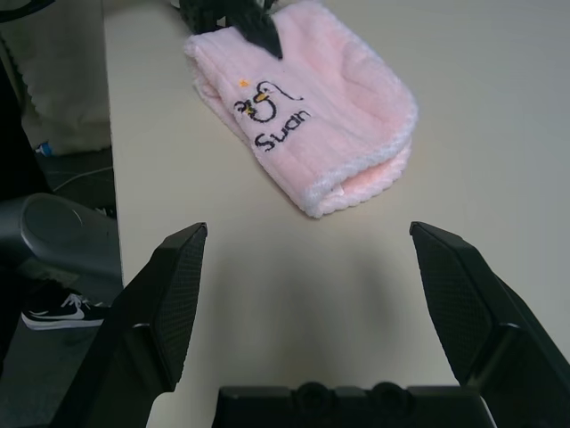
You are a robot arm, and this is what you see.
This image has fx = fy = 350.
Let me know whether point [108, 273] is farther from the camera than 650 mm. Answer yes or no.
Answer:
No.
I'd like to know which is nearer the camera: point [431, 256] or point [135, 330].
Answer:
Point [135, 330].
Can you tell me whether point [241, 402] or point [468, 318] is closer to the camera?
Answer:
Point [241, 402].
